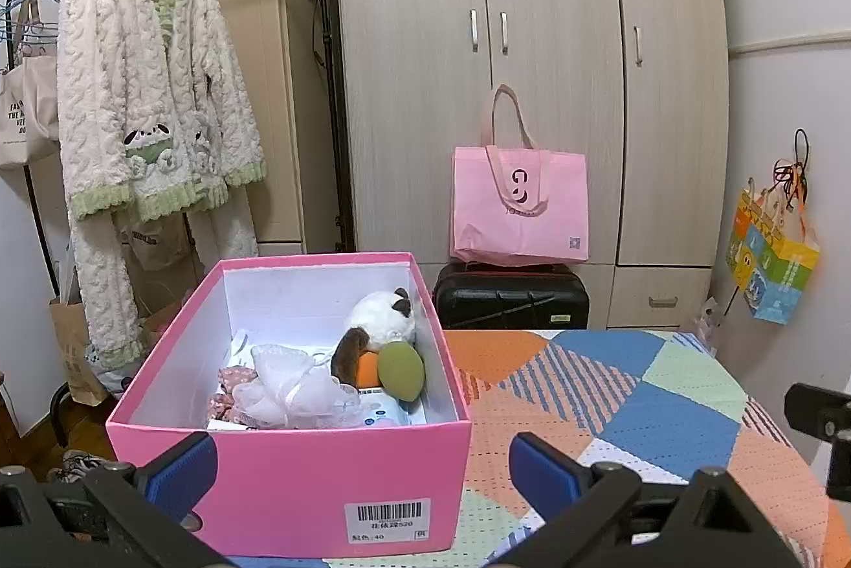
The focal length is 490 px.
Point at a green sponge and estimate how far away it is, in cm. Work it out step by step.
Pixel: (401, 367)
Endpoints: (400, 341), (400, 400)
Apparent size = 400 - 341 = 59 px
Physical size ≈ 5.1 cm
Distance = focal length · physical size / apparent size = 490 · 5.1 / 59 = 42.4 cm
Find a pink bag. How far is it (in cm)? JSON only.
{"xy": [519, 204], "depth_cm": 101.6}
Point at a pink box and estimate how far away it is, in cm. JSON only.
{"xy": [282, 490], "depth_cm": 25.6}
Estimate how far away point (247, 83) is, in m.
1.168
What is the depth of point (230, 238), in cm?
128.2
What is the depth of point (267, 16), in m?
1.075
